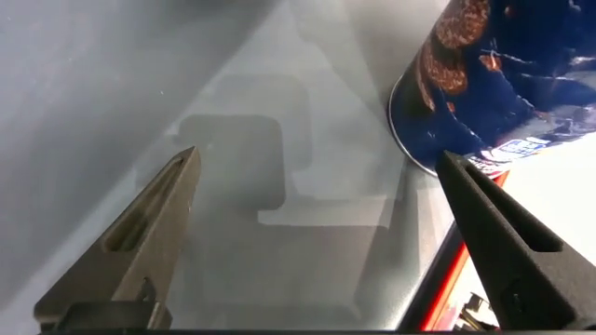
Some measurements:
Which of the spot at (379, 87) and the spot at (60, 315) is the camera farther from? the spot at (379, 87)
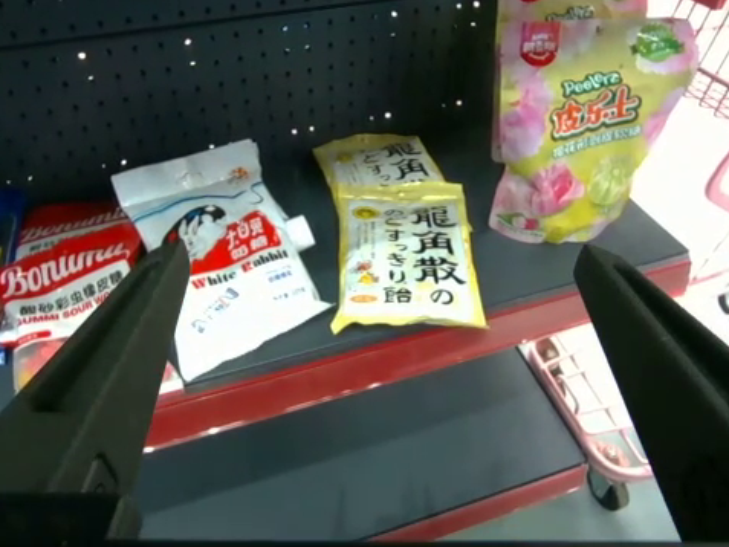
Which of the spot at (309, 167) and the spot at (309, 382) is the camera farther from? the spot at (309, 167)
